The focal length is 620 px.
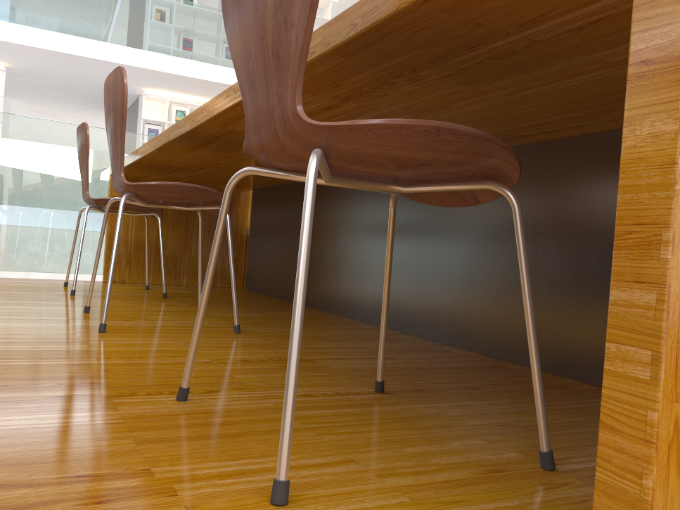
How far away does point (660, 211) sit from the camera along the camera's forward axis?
0.45 metres

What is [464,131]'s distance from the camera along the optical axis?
712 millimetres

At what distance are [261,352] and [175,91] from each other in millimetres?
8054

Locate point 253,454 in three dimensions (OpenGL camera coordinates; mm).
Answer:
(-104, -240, -748)

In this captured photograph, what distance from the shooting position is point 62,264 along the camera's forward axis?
3.17 m

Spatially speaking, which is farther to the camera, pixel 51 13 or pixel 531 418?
pixel 51 13

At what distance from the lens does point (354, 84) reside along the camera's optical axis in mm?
1140

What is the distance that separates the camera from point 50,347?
1332 mm

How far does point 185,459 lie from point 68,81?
9.18 meters

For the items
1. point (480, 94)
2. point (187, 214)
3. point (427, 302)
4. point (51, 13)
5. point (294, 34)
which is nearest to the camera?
point (294, 34)

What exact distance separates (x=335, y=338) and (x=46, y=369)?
86 centimetres

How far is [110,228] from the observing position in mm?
3230

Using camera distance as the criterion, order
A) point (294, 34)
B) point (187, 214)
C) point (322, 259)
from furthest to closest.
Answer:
point (187, 214) > point (322, 259) > point (294, 34)

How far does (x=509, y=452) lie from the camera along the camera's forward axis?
32.7 inches

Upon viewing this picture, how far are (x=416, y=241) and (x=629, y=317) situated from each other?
5.03 feet

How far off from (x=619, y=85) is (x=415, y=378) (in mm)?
666

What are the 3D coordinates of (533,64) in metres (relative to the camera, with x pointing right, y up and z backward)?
(0.29, 0.29, -0.96)

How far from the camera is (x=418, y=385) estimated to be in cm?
123

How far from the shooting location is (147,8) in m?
7.82

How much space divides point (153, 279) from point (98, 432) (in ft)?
8.69

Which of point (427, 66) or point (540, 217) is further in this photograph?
point (540, 217)

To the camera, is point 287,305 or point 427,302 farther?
point 287,305

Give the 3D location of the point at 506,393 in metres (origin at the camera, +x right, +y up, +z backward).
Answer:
(0.32, -0.27, -1.21)
